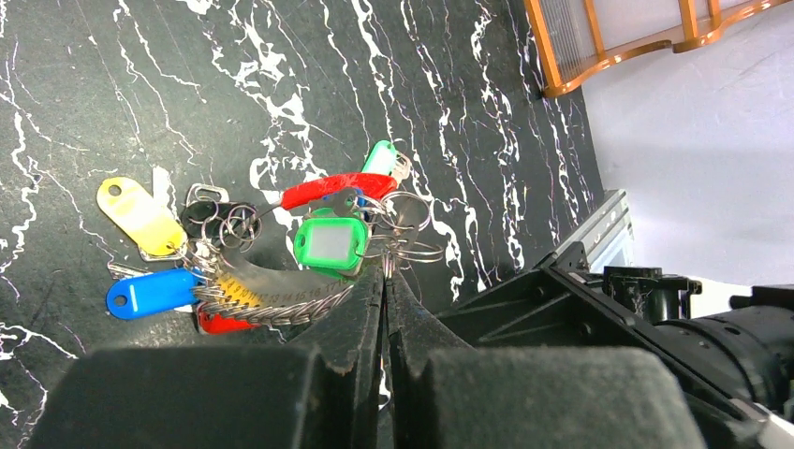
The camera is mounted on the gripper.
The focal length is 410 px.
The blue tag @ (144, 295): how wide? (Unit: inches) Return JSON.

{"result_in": 0.8}

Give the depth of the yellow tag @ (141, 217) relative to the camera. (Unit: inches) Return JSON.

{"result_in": 8.5}

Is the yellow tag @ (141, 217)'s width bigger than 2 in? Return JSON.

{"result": false}

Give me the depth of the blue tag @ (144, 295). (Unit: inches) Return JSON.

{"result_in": 8.3}

